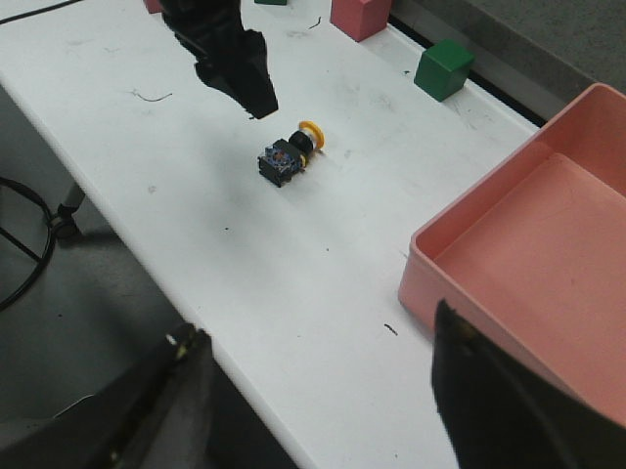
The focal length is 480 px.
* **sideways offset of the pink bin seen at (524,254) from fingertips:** 21.5 centimeters to the right
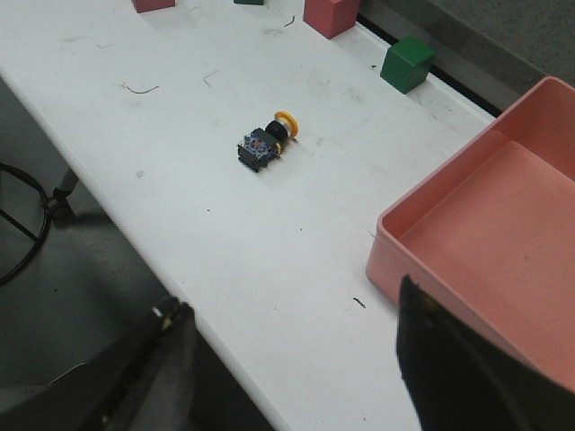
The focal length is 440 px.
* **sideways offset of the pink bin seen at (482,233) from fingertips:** 21.4 centimeters to the right
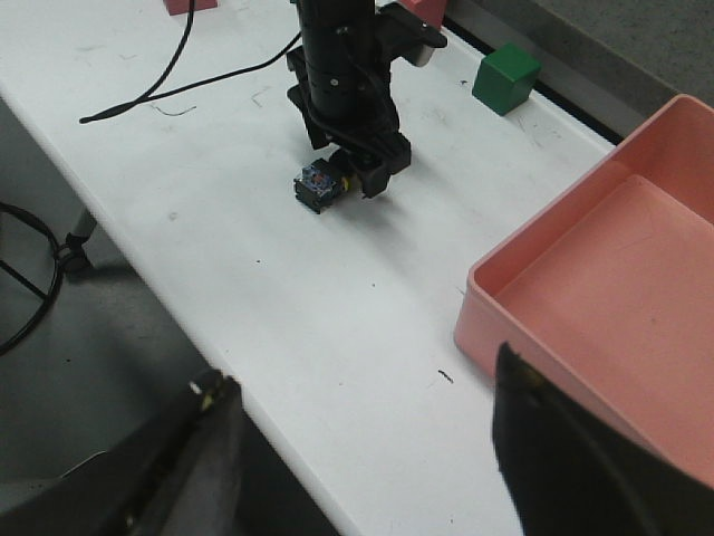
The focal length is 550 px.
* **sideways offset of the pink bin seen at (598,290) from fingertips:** 21.4 centimeters to the right
